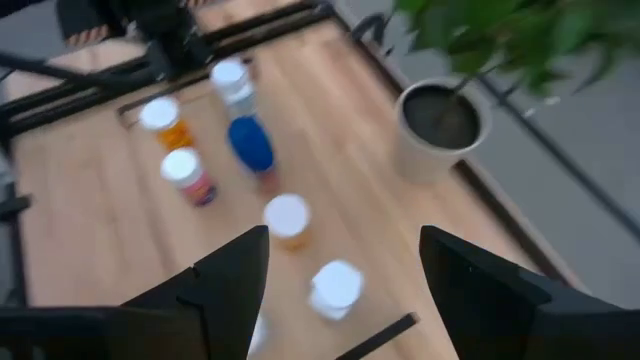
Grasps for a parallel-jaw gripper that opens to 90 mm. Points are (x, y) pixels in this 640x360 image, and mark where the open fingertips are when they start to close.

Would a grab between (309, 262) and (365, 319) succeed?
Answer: Yes

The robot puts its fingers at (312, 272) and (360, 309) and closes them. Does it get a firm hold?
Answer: Yes

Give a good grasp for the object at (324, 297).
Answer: [[303, 281], [367, 302]]

